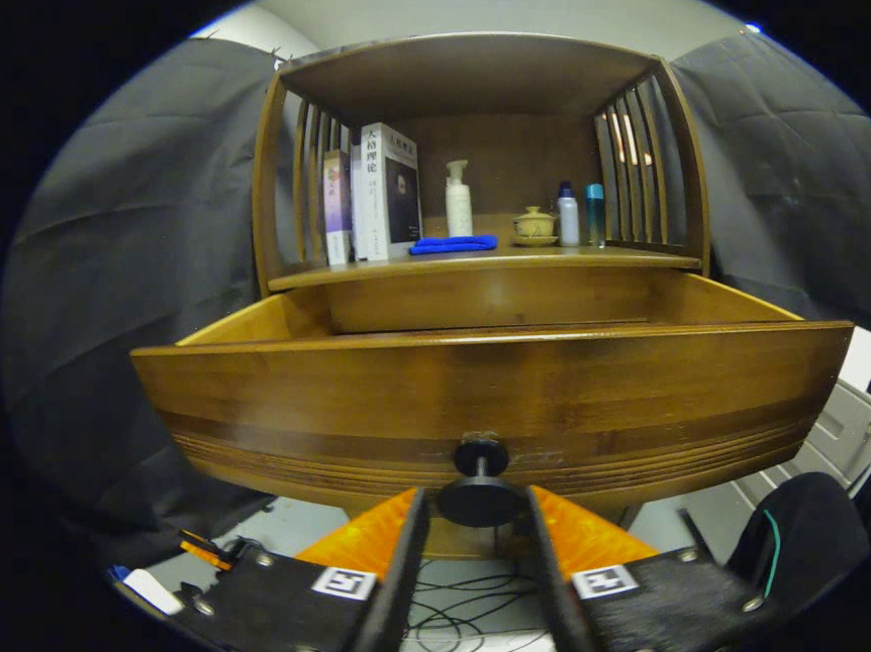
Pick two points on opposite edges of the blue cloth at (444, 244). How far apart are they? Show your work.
Actual size ≈ 14.1 cm
Edge pixels: (412, 246), (497, 241)
Size in the image = √((497 − 412)² + (246 − 241)²) = 85 px
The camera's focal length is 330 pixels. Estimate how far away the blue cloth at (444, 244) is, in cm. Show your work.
Depth = focal length × actual size ÷ size in the image = 330 × 14.1 ÷ 85 = 54.7 cm
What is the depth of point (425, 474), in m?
0.17
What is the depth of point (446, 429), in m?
0.16
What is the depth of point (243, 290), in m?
0.80
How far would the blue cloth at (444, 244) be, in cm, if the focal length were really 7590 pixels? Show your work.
Depth = focal length × actual size ÷ size in the image = 7590 × 14.1 ÷ 85 = 1259.0 cm
